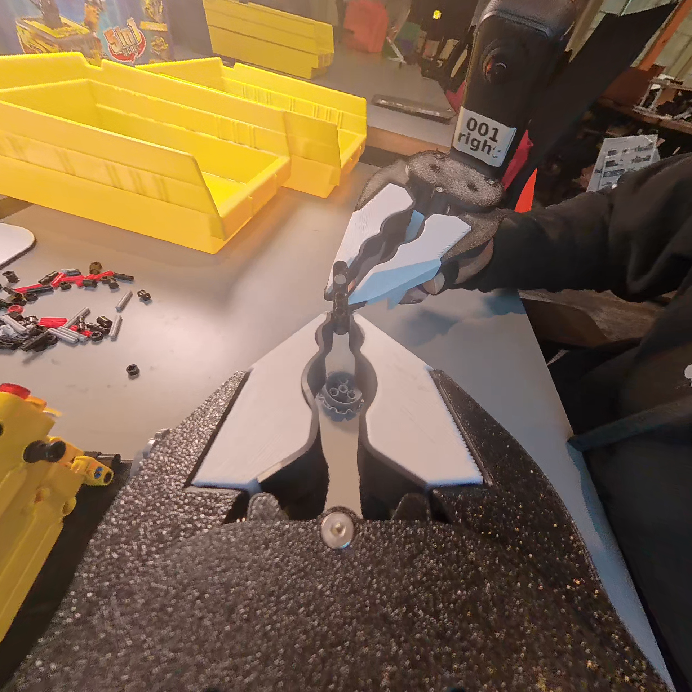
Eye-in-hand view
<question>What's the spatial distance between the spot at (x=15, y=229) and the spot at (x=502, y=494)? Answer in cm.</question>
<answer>Approximately 44.9 centimetres.</answer>
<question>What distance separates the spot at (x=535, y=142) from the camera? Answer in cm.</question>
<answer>Approximately 89.3 centimetres.</answer>
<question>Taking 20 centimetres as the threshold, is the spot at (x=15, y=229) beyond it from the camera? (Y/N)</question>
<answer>Y.</answer>
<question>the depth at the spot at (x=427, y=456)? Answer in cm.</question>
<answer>Approximately 6.9 centimetres.</answer>
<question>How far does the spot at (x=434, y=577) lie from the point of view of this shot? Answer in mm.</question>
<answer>Approximately 46 millimetres.</answer>
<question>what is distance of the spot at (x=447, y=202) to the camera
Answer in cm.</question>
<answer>Approximately 19.6 centimetres.</answer>
